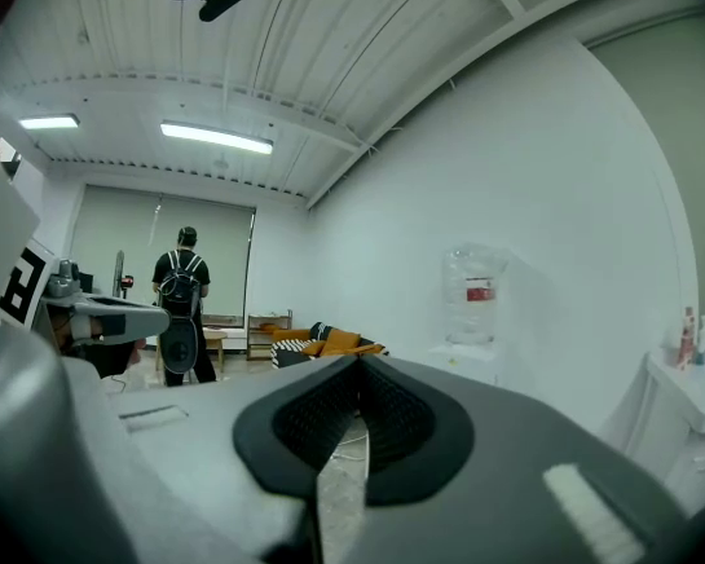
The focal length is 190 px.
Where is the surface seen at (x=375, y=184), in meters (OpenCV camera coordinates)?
(0.249, -1.060, 1.950)

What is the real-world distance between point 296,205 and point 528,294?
3.709m

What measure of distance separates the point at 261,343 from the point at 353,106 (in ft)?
11.404

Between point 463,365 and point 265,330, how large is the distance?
2.990m

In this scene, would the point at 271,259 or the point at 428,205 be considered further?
the point at 271,259

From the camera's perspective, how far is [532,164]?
2.296 feet

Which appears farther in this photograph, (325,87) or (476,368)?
(325,87)

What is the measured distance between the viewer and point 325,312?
2.813 meters

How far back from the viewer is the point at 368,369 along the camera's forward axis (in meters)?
0.101

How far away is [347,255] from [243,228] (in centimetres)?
214.6

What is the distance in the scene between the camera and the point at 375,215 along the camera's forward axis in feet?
6.345

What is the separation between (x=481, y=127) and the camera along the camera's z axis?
3.004 ft

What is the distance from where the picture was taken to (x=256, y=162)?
8.029 feet

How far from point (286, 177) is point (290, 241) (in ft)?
3.698

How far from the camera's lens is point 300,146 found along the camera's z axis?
2.162 metres

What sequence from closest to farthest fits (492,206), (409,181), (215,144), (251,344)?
1. (492,206)
2. (409,181)
3. (215,144)
4. (251,344)

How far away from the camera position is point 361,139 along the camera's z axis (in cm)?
187.5

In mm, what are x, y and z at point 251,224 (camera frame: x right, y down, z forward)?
(-1839, -1008, 3236)

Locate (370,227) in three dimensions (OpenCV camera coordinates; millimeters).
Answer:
(190, -580, 1998)

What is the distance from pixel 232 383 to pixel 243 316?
142.46 inches

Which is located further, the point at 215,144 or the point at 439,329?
the point at 215,144

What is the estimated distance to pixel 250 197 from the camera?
311.5cm

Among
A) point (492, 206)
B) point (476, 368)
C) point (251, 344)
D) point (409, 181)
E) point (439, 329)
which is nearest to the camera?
point (476, 368)
